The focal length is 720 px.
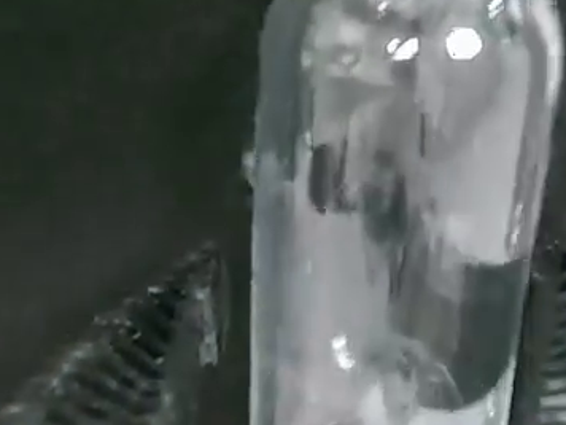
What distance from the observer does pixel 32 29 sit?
0.117 metres

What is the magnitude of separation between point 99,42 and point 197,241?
4.0 centimetres

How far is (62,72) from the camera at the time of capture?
11.9 centimetres

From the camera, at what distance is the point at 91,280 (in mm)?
133

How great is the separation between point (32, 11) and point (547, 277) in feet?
0.306

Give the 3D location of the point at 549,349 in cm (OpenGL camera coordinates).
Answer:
(3.7, -1.9, -10.2)

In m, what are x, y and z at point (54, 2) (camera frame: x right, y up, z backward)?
(-0.037, 0.034, -0.116)

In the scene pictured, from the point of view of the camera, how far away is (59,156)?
0.124 meters

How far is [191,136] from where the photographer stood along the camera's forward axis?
4.97 inches

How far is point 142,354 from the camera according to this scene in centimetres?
10.6

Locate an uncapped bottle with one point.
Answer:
(404, 153)

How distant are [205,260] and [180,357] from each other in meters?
0.023

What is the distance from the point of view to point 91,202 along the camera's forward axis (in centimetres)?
12.8

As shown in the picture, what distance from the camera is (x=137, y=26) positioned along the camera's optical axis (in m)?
0.118
